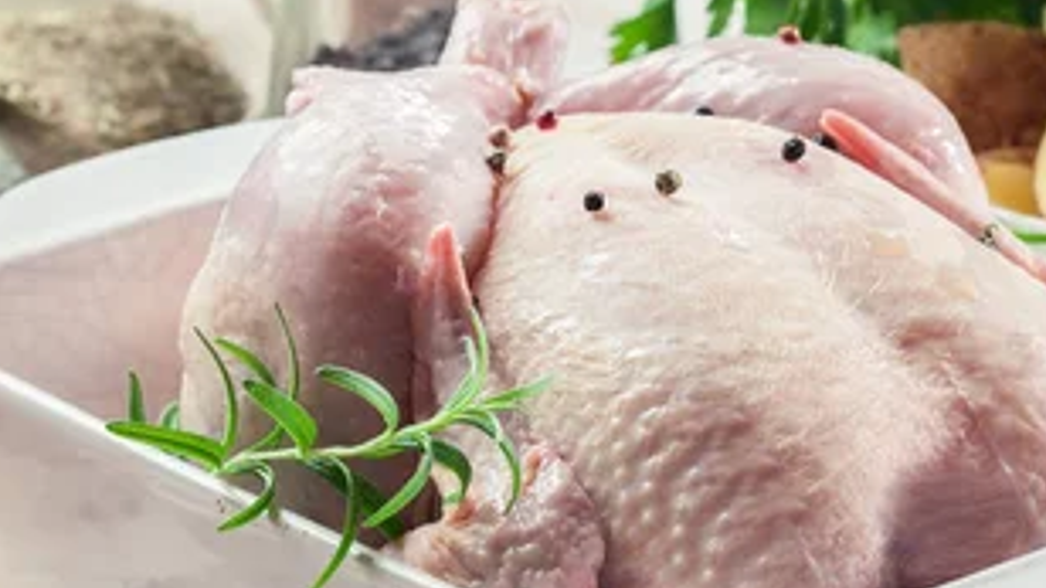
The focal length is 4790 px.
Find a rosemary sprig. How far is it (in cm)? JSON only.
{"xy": [334, 457], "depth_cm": 87.0}
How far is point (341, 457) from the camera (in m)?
0.872
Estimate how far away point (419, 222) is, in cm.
89.7
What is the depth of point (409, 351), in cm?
89.7
